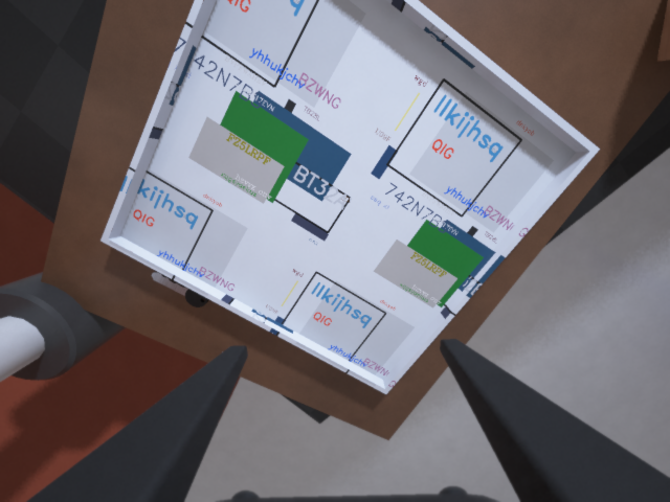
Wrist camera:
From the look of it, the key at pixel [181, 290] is 22.6 centimetres from the camera.
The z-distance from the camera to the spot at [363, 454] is 127.7 centimetres.
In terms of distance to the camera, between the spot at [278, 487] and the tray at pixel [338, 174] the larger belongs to the spot at [278, 487].
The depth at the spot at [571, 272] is 99.9 centimetres.
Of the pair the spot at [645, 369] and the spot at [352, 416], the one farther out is the spot at [645, 369].
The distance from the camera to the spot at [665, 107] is 18.5 centimetres.
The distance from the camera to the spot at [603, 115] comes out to 18.7 centimetres.
